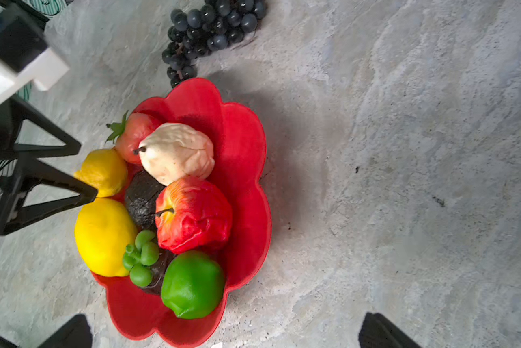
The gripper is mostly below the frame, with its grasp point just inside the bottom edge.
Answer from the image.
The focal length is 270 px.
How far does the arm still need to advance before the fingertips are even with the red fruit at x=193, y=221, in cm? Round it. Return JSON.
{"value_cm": 13}
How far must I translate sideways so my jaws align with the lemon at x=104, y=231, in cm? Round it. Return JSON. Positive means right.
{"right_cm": -13}
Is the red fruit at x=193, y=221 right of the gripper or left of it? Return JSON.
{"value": "left"}
